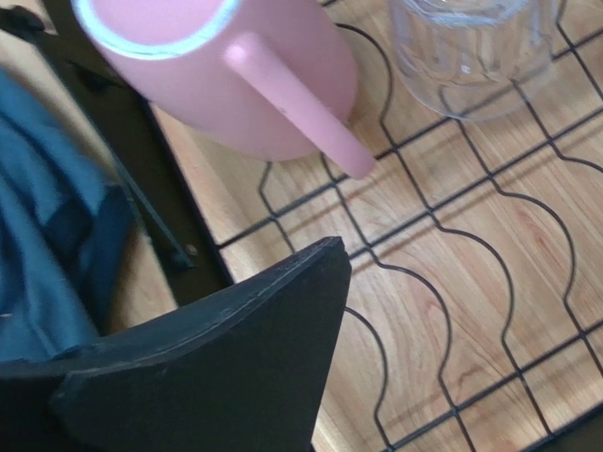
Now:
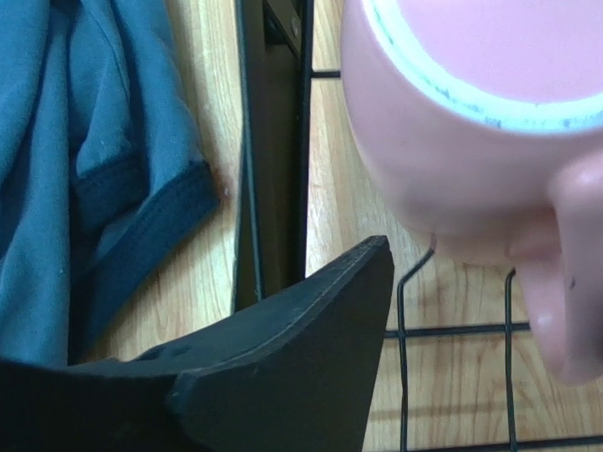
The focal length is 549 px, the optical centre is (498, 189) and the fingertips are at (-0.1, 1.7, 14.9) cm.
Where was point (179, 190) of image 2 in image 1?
[109, 206]
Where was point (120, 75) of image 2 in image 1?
[37, 158]
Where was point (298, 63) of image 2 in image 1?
[133, 94]
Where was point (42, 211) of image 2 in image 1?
[34, 253]
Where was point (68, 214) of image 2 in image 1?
[50, 249]
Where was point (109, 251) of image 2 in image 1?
[89, 261]
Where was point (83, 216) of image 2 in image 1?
[60, 247]
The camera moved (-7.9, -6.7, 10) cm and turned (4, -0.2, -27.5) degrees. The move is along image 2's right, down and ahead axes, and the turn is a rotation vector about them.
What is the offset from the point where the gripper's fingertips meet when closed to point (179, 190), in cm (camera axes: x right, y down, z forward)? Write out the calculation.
Same point in image 1: (109, 206)
Lens distortion: small
Corrected for the turn = (109, 206) rotated by (-4, 0.2, 27.5) degrees = (141, 63)
Disparity in y = 63 - 190 = -127 px
Pixels from centre = 63 - 189 = -126 px
Depth = (focal length * move down - pixels from centre * move ahead) / disparity = (549 * (-6.7) - (-126) * 10) / (-127) = (-3678.3 - (-1260)) / (-127) = -2418.3 / (-127) = 19.0 cm
Right of the camera = (x - centre x) * depth / focal length = (179 - 498) * 19.0 / 549 = -11.0 cm
Down from the camera = (y - centre y) * depth / focal length = (190 - 189) * 19.0 / 549 = 0.0 cm
From the fingertips = (right, down, depth) - fingertips = (-11.0, 0.0, 19.0) - (-0.1, 1.7, 14.9) = (-10.9, -1.7, 4.1) cm
Between the fingers? no
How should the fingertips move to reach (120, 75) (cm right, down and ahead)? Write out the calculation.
Same point in image 1: (37, 158)
Lens distortion: small
Corrected for the turn = (37, 158) rotated by (-4, 0.2, 27.5) degrees = (103, -10)
Disparity in y = -10 - 75 = -85 px
Pixels from centre = -10 - 189 = -199 px
Depth = (focal length * move down - pixels from centre * move ahead) / disparity = (549 * (-6.7) - (-199) * 10) / (-85) = (-3678.3 - (-1990)) / (-85) = -1688.3 / (-85) = 19.9 cm
Right of the camera ≈ -13.9 cm
Down from the camera ≈ -4.2 cm
From the fingertips = (right, down, depth) - fingertips = (-13.9, -4.2, 19.9) - (-0.1, 1.7, 14.9) = (-13.8, -5.9, 5.0) cm
Between the fingers? no
